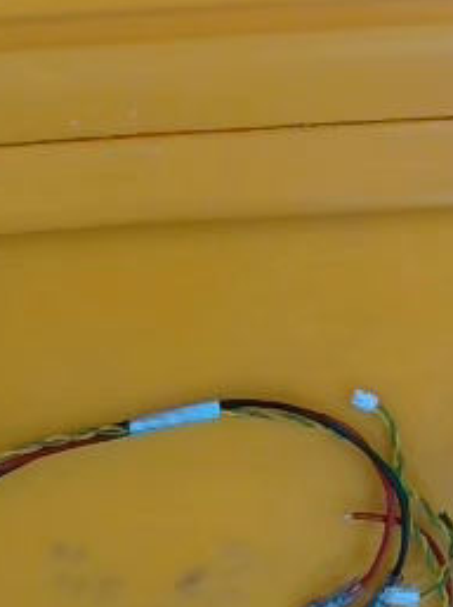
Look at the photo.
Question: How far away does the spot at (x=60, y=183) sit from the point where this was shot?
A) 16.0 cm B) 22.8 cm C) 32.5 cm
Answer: A

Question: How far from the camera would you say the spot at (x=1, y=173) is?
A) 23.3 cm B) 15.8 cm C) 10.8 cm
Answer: B

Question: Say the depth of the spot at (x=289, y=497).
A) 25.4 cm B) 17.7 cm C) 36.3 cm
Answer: A

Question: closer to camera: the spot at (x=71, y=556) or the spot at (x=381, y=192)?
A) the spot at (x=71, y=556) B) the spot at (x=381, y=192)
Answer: B

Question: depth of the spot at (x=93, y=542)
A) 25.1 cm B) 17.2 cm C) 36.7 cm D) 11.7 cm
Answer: A

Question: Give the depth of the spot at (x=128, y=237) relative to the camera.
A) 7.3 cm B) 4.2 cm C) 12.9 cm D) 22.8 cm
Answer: D

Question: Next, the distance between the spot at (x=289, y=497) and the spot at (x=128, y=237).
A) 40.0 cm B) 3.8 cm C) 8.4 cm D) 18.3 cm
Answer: C

